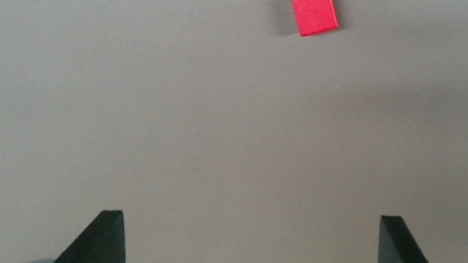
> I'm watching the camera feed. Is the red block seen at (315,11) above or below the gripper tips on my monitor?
The red block seen at (315,11) appears above the gripper tips in the photo.
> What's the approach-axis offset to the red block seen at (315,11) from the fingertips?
Roughly 39.3 centimeters ahead of the tips.
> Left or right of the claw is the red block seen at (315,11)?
For the red block seen at (315,11), it's right.
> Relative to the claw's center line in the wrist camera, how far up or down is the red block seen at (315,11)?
11.3 centimeters up in the tool frame.
